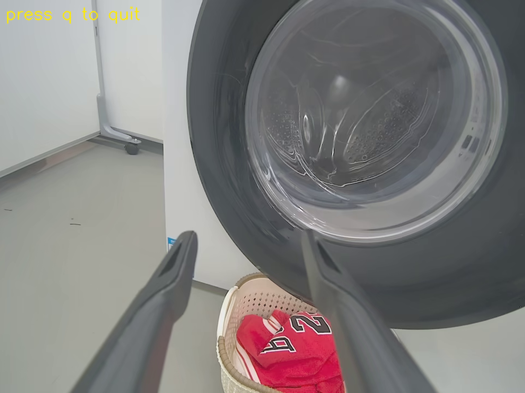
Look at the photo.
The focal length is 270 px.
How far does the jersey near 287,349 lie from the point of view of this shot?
roughly 44.7 centimetres
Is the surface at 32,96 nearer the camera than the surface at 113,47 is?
yes
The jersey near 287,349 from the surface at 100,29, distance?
roughly 118.3 centimetres
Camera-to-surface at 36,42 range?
roughly 74.0 centimetres
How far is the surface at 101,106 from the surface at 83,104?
roughly 7.9 centimetres
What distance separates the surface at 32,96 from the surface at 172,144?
roughly 74.8 centimetres
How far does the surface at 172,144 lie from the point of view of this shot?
roughly 43.0 centimetres
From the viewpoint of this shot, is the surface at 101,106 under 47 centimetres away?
no
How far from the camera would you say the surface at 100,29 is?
roughly 91.8 centimetres
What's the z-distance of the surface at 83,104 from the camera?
roughly 100.0 centimetres
